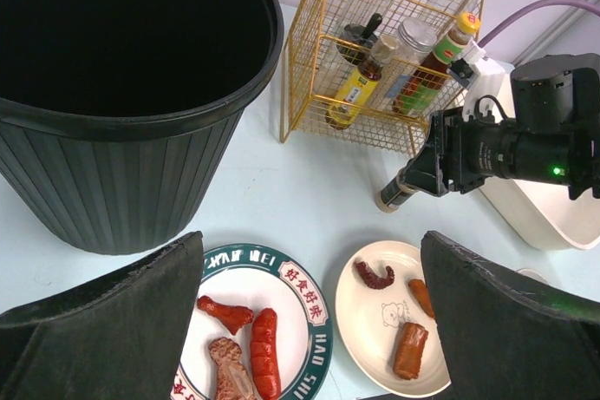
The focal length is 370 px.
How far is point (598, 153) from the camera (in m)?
0.32
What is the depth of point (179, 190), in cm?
31.2
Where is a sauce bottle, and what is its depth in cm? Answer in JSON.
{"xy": [424, 85], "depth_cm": 58.0}
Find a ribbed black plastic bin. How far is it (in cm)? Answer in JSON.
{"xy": [107, 75], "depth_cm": 40.0}
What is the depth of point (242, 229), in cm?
48.1
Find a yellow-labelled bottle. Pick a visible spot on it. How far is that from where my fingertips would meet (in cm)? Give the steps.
Where the fingertips would meet: pixel (311, 240), depth ≈ 14.9 cm
Yellow-labelled bottle: pixel (360, 85), depth ≈ 50.8 cm
Forward = object depth − fingertip depth = 50.8 − 14.9 = 35.9 cm
Right of the fingertips ≈ 6.2 cm
Down from the fingertips ≈ -16.4 cm
Total distance = √(forward² + right² + down²) = √(35.9² + 6.2² + (-16.4)²) = 40.0 cm
